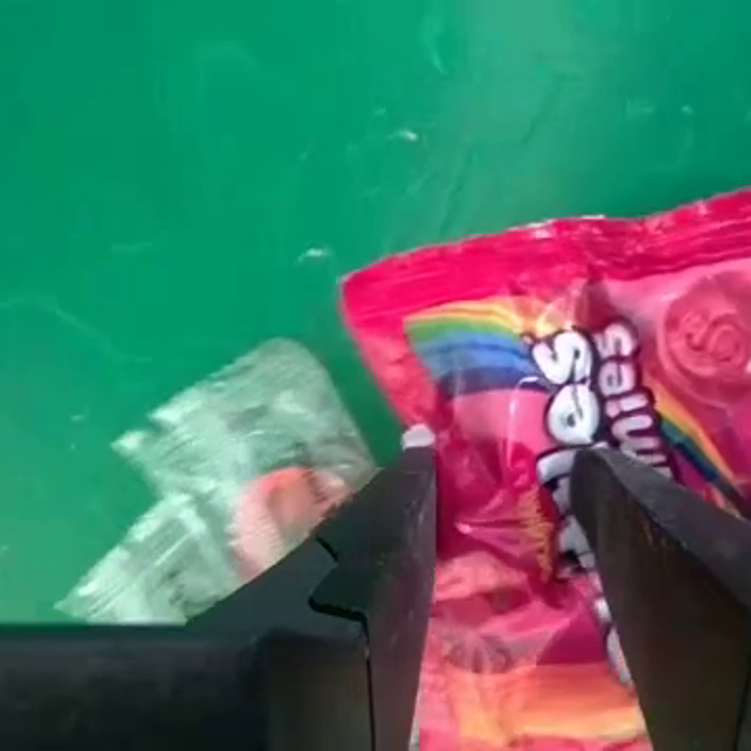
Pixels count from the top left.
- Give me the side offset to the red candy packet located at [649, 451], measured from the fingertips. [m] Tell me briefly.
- Close to 0.017 m right.
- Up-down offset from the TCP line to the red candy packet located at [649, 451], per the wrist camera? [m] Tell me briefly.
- A correction of 0.008 m up.
